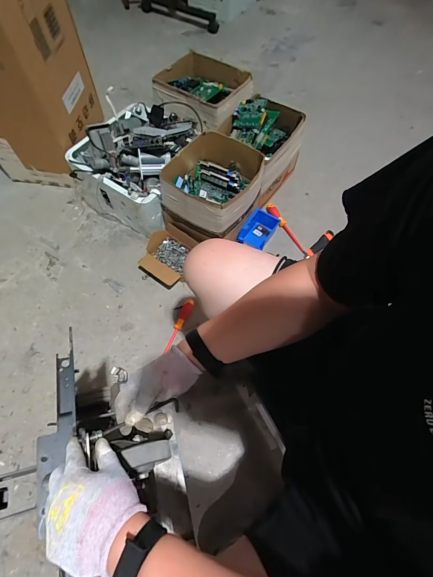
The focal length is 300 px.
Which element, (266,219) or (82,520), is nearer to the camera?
(82,520)

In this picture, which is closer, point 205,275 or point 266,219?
point 205,275

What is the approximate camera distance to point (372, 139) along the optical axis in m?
1.341

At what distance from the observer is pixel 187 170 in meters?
1.041

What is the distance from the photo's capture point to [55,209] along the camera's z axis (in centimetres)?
119.4

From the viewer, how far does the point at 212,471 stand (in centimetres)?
82.0

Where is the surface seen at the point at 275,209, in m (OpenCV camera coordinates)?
(0.232, -0.312, 1.194)

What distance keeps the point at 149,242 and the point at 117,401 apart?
719mm

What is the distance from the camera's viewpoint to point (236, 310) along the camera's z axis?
44.3 cm

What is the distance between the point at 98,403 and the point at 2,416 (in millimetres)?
335

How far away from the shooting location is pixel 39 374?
93.0 centimetres

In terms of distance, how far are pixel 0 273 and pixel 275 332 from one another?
1.067 m

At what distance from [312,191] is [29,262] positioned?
1.122 metres

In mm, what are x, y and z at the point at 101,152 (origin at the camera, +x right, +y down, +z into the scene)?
(-371, -439, 980)

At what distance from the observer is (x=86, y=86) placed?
1093 mm

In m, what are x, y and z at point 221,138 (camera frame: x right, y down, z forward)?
(0.015, -0.480, 0.973)

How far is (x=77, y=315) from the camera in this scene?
3.384ft

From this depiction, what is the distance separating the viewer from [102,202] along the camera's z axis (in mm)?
1134

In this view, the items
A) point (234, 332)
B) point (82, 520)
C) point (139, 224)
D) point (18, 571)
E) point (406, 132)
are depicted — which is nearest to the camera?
point (82, 520)

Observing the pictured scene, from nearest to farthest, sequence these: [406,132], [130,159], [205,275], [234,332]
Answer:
[234,332] < [205,275] < [130,159] < [406,132]

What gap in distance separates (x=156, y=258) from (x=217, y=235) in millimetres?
247

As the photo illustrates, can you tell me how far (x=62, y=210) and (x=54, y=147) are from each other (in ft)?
0.757

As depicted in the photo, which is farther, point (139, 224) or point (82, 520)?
point (139, 224)
